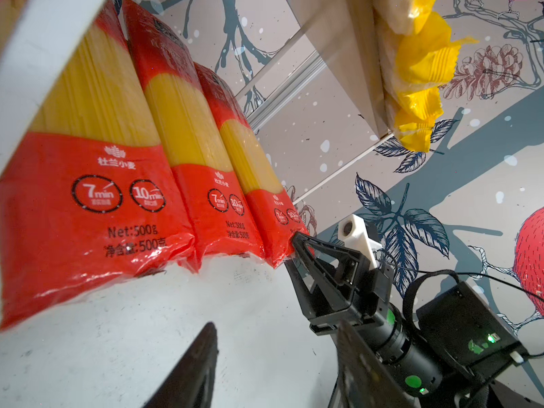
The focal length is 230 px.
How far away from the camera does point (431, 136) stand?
55.3 cm

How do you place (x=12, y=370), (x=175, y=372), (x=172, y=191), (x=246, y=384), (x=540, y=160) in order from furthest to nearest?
1. (x=540, y=160)
2. (x=246, y=384)
3. (x=12, y=370)
4. (x=172, y=191)
5. (x=175, y=372)

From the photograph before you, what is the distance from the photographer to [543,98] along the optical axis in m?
0.46

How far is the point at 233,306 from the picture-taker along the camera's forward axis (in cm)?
39.7

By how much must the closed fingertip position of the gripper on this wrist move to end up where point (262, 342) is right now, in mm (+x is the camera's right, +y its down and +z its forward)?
(-17, 177, 313)

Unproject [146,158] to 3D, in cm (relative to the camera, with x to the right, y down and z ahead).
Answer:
(-8.0, -2.7, 14.8)

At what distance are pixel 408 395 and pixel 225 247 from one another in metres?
0.24

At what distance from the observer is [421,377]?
231 mm

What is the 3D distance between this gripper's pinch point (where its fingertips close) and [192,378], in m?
0.04

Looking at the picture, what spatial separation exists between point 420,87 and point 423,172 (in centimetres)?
51.9

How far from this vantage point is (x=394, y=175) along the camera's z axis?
23.42 inches

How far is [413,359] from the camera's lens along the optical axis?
23.1 centimetres

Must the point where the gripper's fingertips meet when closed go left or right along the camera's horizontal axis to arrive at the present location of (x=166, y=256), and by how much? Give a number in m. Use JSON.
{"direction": "left", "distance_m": 0.059}

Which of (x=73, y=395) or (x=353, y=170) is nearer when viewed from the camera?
(x=73, y=395)

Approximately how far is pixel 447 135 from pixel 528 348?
45.8 centimetres

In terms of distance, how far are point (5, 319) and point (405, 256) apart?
0.67 metres

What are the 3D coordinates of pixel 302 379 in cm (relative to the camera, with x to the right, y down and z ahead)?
(5.8, 31.0, 43.9)

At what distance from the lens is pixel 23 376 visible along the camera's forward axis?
189 millimetres

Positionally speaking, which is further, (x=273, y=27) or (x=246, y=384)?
(x=273, y=27)

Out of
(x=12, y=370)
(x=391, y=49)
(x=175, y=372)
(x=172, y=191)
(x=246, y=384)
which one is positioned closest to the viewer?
(x=175, y=372)

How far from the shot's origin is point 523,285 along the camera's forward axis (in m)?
0.48

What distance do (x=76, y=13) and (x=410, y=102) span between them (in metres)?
0.17

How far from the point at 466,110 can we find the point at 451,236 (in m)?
0.28

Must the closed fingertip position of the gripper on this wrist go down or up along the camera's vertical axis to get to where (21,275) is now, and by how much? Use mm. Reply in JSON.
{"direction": "up", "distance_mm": 24}

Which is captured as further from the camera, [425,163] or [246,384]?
[425,163]

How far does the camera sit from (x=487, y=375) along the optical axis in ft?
0.71

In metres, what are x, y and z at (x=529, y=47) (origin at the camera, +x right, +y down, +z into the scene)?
(0.546, -0.310, 0.469)
